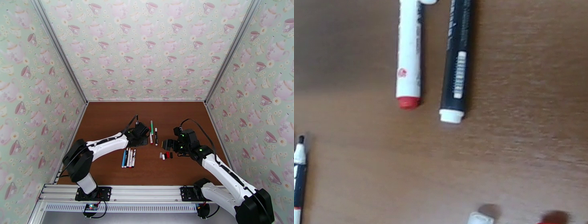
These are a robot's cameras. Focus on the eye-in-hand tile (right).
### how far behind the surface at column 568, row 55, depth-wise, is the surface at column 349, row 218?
2.9 inches.

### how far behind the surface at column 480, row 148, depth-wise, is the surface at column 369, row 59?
2.2 inches.

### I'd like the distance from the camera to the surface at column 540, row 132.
7.7 inches.

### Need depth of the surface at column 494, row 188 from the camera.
8.1 inches.

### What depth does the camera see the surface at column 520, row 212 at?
7.7 inches.

